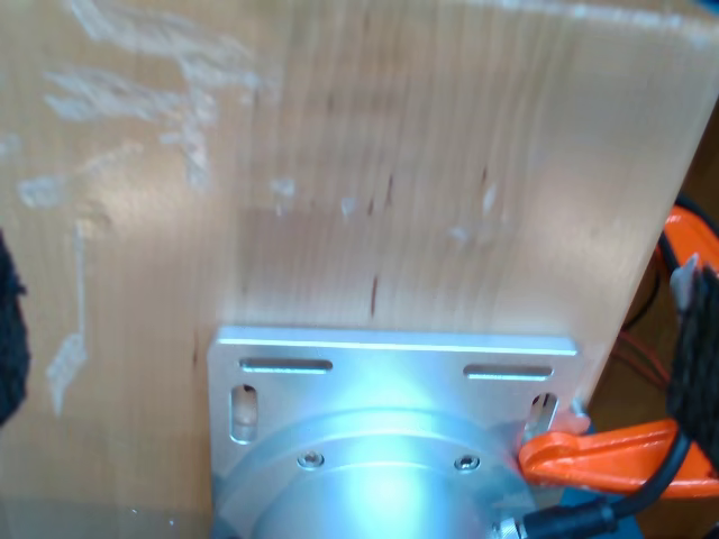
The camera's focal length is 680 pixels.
[request] How far is the orange clamp at (608,460) to pixel (334,427)?
[reply] 0.100 m
[request] Calculate the distance from pixel (94,145) to pixel (142,83).
[reply] 0.022 m
[request] Depth to the orange clamp at (608,460), please.
[reply] 0.246 m
[request] If I'm looking through this camera, how far away is pixel (142,83)?
[reply] 0.178 m
[request] Let me check the distance from pixel (330,329) to pixel (610,101).
[reply] 0.107 m
